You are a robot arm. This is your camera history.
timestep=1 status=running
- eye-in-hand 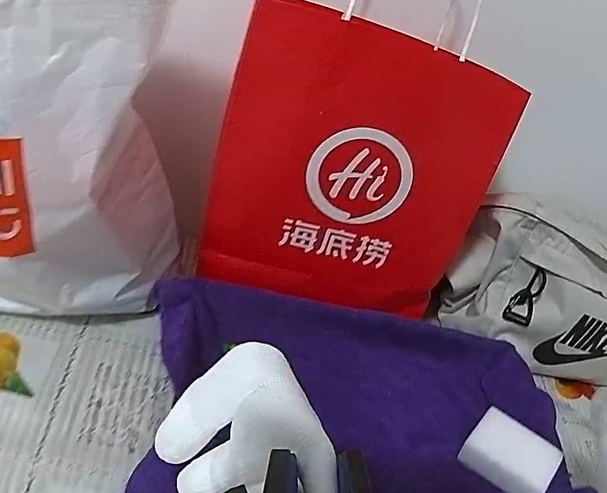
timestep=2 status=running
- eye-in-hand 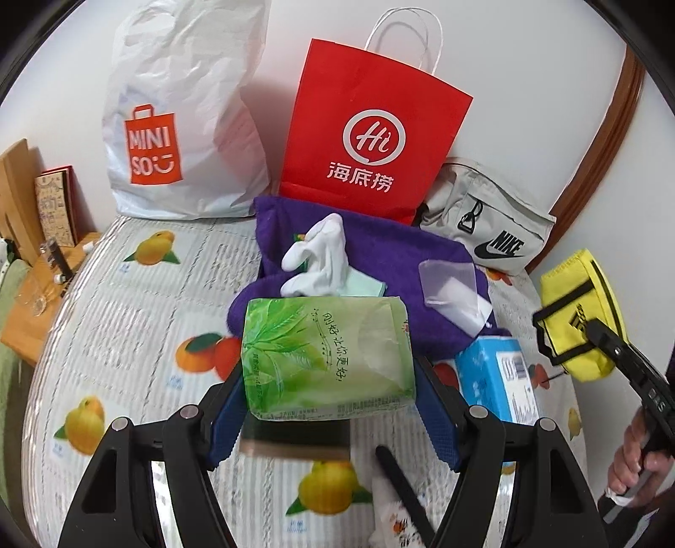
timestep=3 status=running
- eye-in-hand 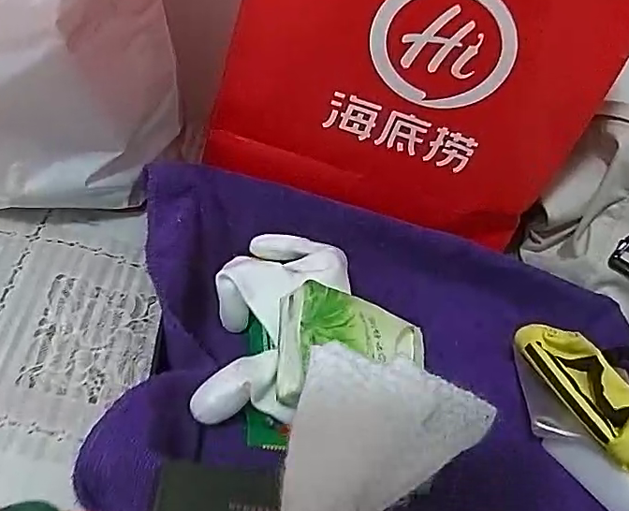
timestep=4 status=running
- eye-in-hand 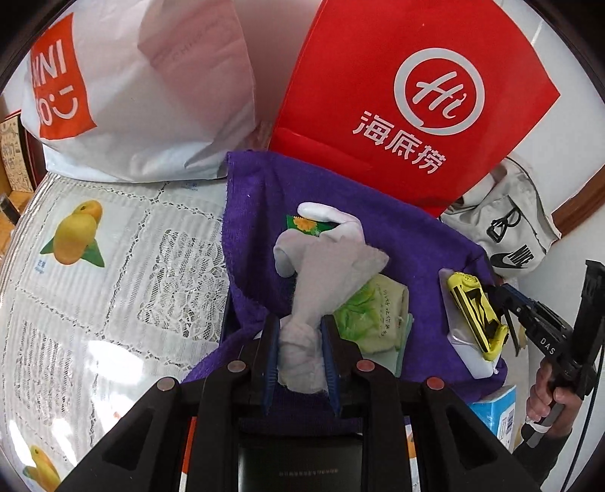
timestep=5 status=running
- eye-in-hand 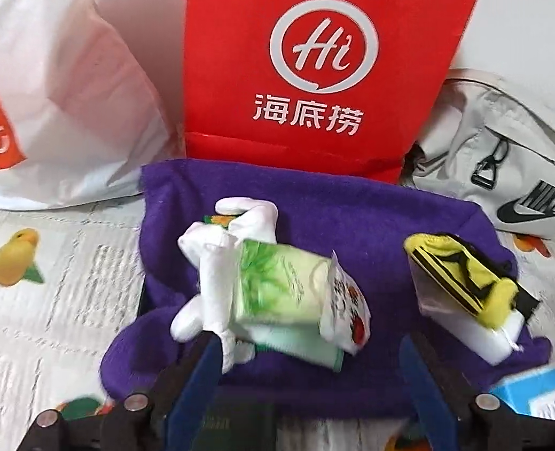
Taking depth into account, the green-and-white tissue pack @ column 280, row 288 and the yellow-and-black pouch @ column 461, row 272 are 6 inches apart.
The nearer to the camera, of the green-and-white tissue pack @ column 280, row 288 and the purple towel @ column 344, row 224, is the green-and-white tissue pack.
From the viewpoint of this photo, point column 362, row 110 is 11 inches away.
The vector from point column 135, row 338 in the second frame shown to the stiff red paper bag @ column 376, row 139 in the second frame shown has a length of 15 inches.
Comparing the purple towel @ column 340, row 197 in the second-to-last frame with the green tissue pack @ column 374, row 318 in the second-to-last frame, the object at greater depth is the purple towel.
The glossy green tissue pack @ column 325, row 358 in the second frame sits 4 inches from the camera.
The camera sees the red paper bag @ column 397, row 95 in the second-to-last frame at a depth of 5 inches.
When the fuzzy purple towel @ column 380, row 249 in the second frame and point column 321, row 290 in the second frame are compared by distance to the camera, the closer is point column 321, row 290 in the second frame.
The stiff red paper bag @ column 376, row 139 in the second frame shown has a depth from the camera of 12 inches.
